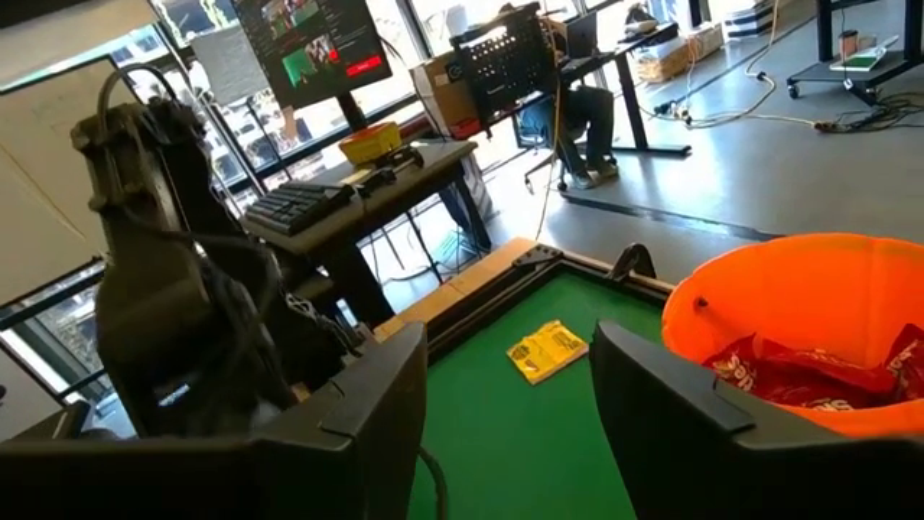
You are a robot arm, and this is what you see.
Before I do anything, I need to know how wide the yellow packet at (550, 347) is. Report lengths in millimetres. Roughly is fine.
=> 77 mm
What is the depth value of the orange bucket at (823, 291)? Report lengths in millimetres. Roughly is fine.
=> 356 mm
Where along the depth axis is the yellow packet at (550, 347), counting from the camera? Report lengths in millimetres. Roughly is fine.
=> 566 mm
